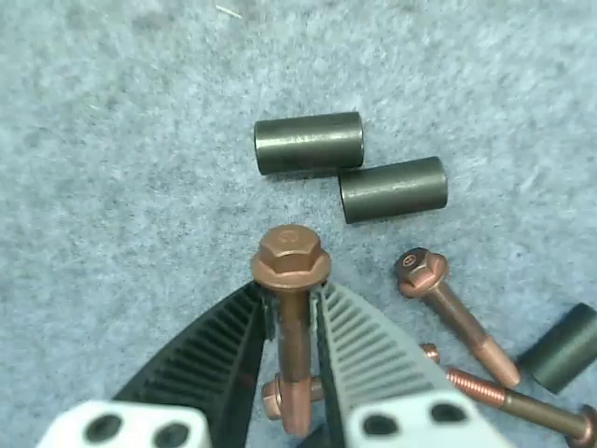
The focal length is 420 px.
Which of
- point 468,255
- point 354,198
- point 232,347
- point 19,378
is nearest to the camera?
point 232,347

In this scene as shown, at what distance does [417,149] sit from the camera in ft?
0.482

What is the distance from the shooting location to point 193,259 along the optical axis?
16.5 cm

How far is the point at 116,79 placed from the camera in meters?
0.144

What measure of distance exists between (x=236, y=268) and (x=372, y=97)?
0.267 feet

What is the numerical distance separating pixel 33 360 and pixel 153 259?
0.077 meters

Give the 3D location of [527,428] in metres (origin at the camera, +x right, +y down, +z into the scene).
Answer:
(0.100, 0.090, 0.184)

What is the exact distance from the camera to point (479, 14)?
5.19 inches

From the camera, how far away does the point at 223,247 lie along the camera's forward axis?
16.3cm

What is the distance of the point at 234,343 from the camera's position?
0.334ft

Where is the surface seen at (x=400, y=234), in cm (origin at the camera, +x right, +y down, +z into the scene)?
(3.8, 0.4, 15.8)

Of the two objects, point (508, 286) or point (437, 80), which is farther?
point (508, 286)

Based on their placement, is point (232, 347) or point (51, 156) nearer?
point (232, 347)

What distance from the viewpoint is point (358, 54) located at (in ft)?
0.451

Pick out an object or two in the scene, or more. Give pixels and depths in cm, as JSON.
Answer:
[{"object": "copper bolt", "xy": [291, 271], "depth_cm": 11.3}]

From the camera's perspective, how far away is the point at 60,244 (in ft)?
0.543

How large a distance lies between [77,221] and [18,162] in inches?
1.16

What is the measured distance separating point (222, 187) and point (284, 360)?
0.066 meters
